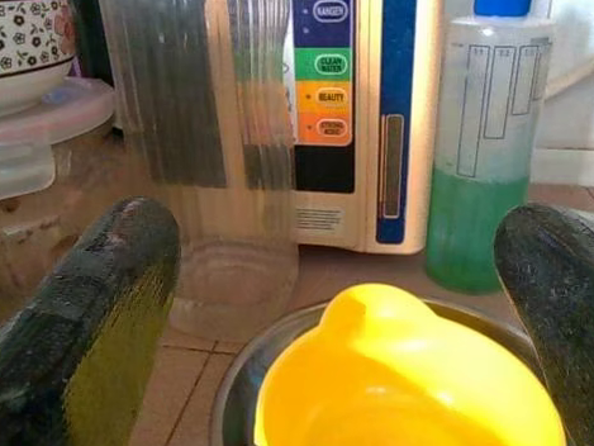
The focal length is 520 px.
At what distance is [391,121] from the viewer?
0.978 ft

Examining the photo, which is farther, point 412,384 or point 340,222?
point 340,222

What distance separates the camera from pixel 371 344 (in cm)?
23.4

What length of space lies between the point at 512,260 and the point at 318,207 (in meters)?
0.242

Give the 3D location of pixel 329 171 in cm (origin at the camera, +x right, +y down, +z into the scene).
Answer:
(2.1, -3.3, 31.9)

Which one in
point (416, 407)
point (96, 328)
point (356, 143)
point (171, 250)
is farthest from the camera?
point (356, 143)

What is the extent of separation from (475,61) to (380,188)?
0.309 ft

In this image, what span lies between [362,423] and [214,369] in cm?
9.8

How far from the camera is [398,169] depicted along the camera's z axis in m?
0.312

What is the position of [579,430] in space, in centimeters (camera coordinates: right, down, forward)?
(4.2, 3.1, 7.5)

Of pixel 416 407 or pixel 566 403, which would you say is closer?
pixel 566 403

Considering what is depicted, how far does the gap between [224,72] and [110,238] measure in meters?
0.180

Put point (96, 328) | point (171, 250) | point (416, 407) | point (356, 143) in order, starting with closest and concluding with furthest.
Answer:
point (96, 328)
point (171, 250)
point (416, 407)
point (356, 143)

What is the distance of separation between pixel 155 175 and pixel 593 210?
370mm

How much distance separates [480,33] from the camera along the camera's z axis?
10.47 inches

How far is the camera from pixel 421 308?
0.769ft

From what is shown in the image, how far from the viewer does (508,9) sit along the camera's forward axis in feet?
0.876

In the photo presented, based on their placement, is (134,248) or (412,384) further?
(412,384)

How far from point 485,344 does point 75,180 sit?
195 mm

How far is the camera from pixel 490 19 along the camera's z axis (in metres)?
0.269

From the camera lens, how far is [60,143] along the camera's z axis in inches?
8.93

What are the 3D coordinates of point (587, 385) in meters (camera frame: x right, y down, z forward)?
(0.041, 0.023, 0.072)

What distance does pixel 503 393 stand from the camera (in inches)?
7.92
